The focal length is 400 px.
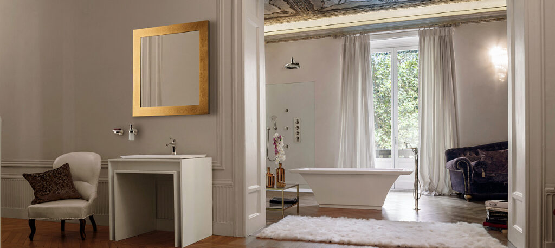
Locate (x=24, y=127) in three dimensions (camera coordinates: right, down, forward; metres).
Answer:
(-3.09, 0.04, 4.85)

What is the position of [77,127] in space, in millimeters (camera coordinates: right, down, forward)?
(-2333, 44, 4629)

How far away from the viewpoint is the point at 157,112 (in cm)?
418

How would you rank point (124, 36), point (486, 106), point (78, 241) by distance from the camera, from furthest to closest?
point (486, 106), point (124, 36), point (78, 241)

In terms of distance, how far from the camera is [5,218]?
482 centimetres

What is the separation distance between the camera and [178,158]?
345 centimetres

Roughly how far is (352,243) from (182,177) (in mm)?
1568

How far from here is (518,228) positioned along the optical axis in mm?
3291

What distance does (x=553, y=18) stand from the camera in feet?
10.2

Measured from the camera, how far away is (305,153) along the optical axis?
303 inches

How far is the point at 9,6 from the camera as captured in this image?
4988 mm

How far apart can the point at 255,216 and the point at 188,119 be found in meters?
1.19

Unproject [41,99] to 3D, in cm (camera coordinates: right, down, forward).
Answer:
(-283, -30, 477)

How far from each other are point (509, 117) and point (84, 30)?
14.9 feet

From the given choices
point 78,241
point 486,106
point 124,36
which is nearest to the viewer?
point 78,241

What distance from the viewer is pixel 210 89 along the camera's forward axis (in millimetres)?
4020

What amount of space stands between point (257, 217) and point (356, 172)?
71.8 inches

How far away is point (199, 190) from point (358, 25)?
16.2 ft

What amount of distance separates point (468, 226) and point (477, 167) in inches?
85.6

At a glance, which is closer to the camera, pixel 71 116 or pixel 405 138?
pixel 71 116

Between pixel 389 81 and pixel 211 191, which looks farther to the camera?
pixel 389 81

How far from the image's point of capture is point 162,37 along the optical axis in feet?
13.8
